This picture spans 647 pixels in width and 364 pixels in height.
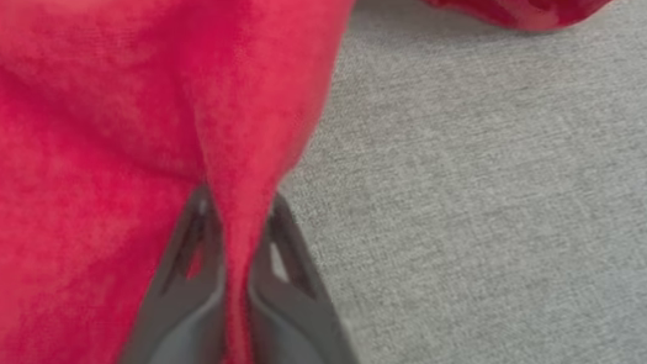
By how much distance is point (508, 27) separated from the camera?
212 millimetres

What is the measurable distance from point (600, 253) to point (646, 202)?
0.026 metres

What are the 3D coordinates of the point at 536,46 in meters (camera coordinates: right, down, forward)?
(0.069, -0.045, 0.213)

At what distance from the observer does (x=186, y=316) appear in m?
0.074

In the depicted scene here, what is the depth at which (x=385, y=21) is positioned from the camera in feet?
0.647

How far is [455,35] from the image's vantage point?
8.02 inches

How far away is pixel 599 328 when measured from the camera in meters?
0.176

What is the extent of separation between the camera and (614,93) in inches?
8.47

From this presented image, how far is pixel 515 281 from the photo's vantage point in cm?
17.4

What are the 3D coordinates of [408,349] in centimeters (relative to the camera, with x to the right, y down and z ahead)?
(2.0, 4.1, 15.8)

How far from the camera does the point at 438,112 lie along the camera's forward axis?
0.619 feet

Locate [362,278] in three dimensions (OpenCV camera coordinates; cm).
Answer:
(1.0, 2.5, 16.2)

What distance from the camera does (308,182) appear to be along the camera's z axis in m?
0.168
